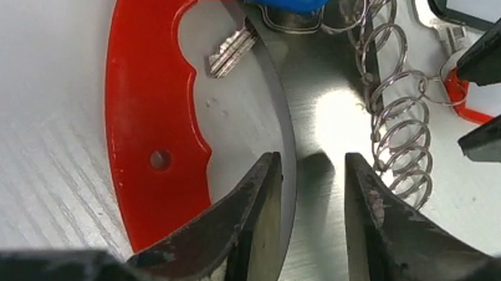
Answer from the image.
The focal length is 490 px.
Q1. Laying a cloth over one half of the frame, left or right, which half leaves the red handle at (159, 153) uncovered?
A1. right

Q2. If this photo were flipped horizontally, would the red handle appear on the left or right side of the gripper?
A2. right

